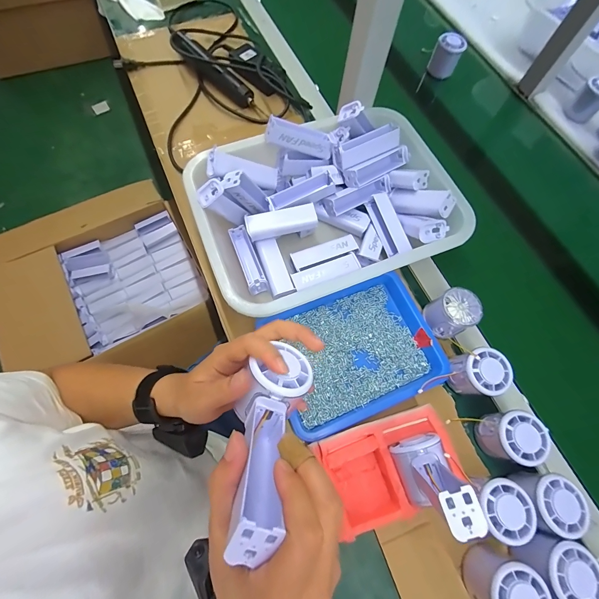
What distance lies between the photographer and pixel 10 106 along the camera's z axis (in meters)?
1.656

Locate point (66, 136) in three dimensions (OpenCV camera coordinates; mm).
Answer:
(-1227, -858, 1637)

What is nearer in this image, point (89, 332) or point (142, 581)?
point (142, 581)

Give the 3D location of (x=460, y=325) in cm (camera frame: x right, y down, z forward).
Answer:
(20.9, 3.3, 40.4)

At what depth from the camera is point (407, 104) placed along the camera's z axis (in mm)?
736

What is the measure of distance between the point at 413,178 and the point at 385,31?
0.186m

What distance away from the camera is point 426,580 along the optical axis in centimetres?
34.2

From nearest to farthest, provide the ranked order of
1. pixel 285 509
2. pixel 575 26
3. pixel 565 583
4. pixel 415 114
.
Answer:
pixel 285 509
pixel 565 583
pixel 575 26
pixel 415 114

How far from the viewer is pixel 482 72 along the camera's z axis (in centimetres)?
78.0

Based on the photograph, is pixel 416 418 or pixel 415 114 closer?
pixel 416 418

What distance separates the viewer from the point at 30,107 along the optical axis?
1.669 m

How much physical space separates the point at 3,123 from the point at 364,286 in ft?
7.493

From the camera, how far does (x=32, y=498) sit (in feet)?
0.695

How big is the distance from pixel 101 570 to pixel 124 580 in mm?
24

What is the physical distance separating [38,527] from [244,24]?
0.899 m

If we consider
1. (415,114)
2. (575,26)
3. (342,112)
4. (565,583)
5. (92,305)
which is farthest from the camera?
(92,305)

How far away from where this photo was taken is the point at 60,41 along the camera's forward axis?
150.4cm

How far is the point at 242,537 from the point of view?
16.1 cm

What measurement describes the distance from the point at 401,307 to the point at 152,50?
2.386 ft

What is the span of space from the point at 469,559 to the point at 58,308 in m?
1.143

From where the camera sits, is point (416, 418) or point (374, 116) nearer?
point (416, 418)

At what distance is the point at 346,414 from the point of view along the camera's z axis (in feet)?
1.275

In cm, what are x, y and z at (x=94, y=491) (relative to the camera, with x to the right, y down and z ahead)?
(-16.3, 15.3, 24.8)
